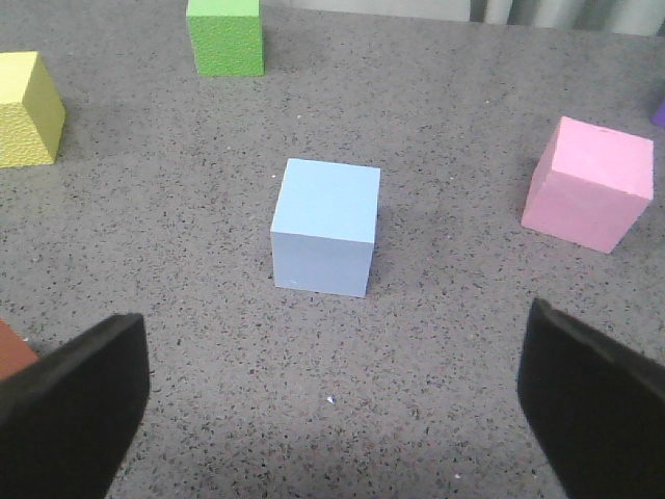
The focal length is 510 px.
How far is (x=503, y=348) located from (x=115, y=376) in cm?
27.6

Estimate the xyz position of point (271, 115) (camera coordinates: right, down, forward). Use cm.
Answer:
(-5.4, -9.7, 44.6)

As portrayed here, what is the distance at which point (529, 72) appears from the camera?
0.50m

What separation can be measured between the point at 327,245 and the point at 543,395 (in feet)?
0.69

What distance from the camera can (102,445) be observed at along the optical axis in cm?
8.0

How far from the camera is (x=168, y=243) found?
1.168ft

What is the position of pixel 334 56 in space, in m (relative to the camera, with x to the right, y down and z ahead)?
(0.001, -0.168, 0.507)

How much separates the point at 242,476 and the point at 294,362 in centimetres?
6.7

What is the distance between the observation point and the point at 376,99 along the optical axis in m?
0.47

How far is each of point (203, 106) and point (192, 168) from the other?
0.08 m

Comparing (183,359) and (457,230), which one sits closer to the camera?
(183,359)

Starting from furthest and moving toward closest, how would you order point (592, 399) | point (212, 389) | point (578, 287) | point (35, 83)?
point (35, 83) > point (578, 287) > point (212, 389) > point (592, 399)

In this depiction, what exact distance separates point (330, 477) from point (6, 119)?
0.32m

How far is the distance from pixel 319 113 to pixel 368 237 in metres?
0.20

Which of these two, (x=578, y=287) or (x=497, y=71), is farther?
(x=497, y=71)

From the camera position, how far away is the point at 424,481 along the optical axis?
26.7 cm

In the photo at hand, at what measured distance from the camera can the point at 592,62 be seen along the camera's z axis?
0.52 m

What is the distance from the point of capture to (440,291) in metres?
0.34

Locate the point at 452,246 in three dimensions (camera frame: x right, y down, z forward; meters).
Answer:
(0.085, 0.015, 0.364)

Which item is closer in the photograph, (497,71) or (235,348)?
(235,348)

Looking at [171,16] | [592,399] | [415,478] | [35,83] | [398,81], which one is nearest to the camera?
[592,399]

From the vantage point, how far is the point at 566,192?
0.34 m

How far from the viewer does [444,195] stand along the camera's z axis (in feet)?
1.29
